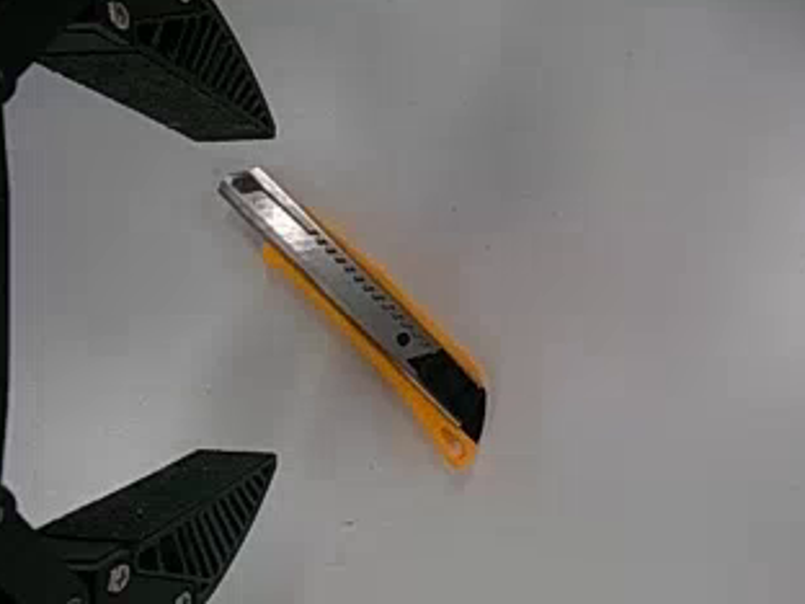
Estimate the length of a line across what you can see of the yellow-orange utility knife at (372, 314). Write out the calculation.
Physical size ≈ 14.8 cm
Edges: (245, 172), (481, 435)
Apparent size = sqrt((481 - 245)^2 + (435 - 172)^2) = 353 px
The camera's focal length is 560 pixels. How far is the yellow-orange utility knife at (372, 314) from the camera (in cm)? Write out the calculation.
Depth = focal length * physical size / apparent size = 560 * 14.8 / 353 = 23.5 cm
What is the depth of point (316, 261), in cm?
23.3
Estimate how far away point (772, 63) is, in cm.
31.4
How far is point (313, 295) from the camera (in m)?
0.23
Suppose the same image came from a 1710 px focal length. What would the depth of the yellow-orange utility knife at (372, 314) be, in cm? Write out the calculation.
Depth = focal length * physical size / apparent size = 1710 * 14.8 / 353 = 71.7 cm
